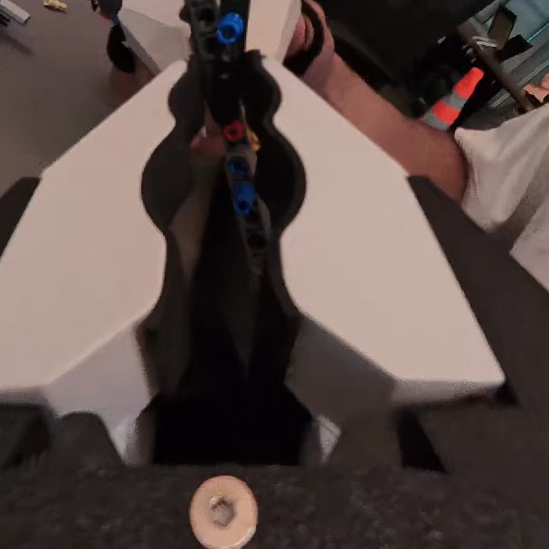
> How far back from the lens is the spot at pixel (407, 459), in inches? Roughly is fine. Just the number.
3
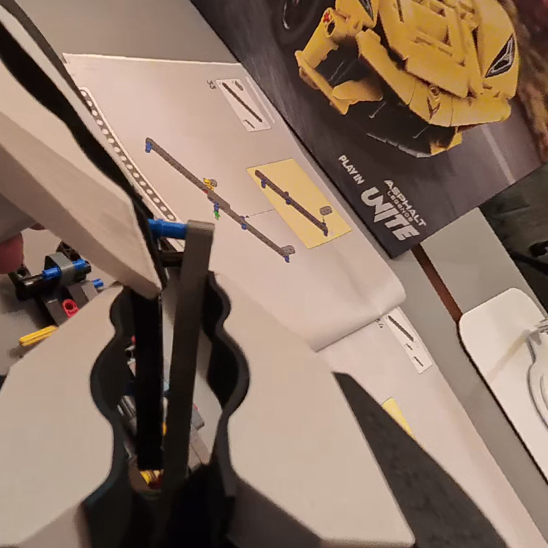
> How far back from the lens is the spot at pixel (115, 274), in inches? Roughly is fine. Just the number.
5
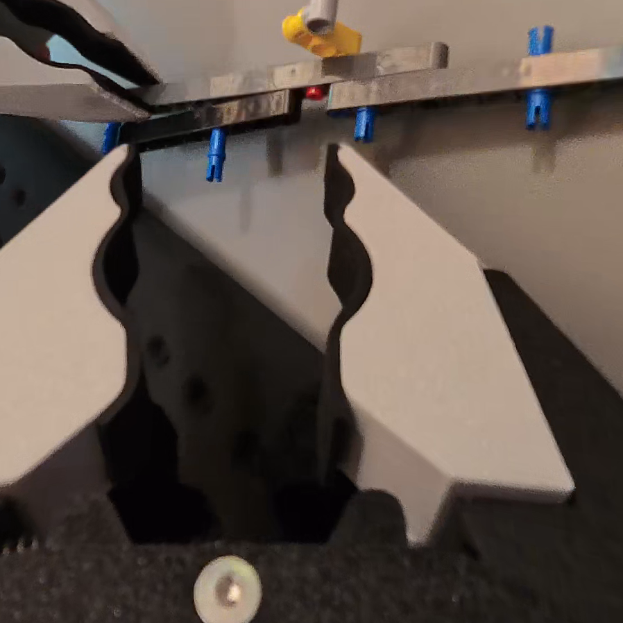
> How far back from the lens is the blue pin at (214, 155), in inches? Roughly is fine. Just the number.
6
